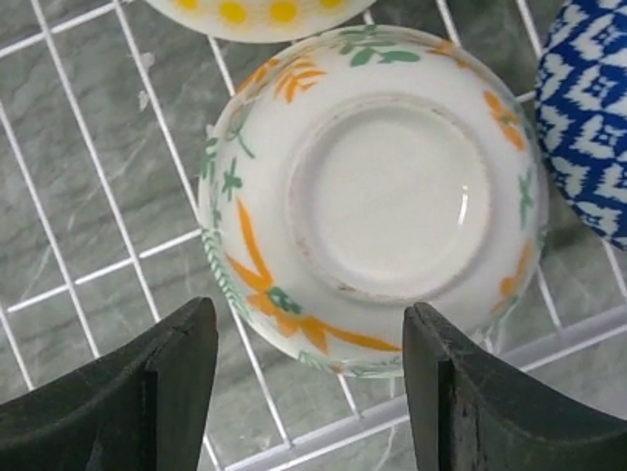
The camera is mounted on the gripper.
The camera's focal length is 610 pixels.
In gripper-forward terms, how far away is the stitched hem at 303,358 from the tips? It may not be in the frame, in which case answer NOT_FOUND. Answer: NOT_FOUND
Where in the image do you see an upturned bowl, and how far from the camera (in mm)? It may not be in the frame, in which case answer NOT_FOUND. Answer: 372,191, 162 mm
